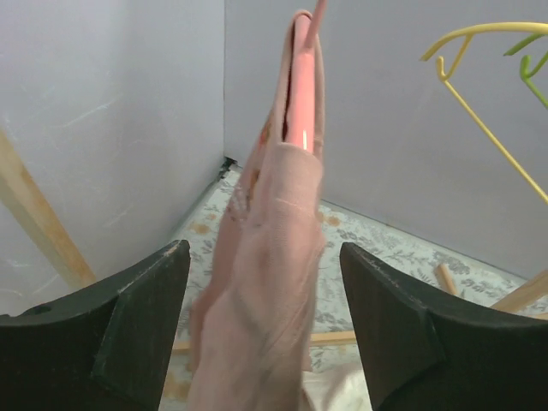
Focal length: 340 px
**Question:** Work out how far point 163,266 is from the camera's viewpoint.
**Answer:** 11.5 cm

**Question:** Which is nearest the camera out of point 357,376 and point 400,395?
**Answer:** Point 400,395

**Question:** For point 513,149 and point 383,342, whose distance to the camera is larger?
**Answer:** Point 513,149

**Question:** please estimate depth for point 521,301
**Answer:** 50.3 cm

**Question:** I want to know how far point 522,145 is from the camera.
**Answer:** 55.9 cm

